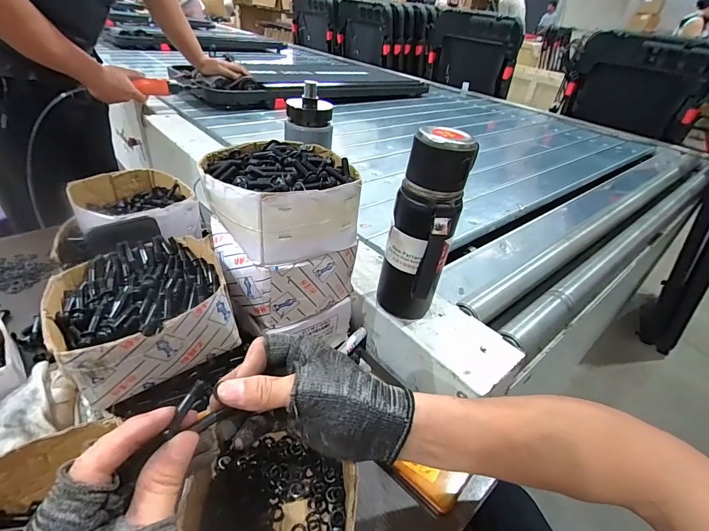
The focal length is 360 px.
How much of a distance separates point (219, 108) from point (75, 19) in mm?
413

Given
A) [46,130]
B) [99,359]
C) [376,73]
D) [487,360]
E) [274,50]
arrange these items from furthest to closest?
[274,50] > [376,73] > [46,130] > [487,360] > [99,359]

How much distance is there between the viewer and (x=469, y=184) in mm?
913

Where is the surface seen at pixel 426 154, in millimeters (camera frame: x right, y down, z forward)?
(75, -114, 374)

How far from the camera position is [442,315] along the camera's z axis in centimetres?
50.5

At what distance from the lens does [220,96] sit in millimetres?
1204

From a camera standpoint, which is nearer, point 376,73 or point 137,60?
point 376,73

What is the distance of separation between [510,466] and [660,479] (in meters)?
0.104

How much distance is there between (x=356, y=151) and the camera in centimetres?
99.8

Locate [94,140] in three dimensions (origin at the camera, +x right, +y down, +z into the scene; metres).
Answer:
(-0.835, -0.401, 1.166)

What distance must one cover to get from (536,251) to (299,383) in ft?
2.035

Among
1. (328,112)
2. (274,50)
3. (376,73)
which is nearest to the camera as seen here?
(328,112)

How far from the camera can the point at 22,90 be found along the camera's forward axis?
0.939 m

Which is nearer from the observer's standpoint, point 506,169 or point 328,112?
point 328,112

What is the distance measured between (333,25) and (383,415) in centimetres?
284.1

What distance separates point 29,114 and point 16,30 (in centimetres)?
25.1

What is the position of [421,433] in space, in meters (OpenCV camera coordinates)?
(0.050, 0.126, 0.274)

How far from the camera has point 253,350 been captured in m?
0.286

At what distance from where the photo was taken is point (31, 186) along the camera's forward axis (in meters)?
1.021

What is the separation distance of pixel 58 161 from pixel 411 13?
6.638 feet

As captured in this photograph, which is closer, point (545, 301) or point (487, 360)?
point (487, 360)

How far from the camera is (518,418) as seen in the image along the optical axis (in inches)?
11.32

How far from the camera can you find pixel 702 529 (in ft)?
0.811
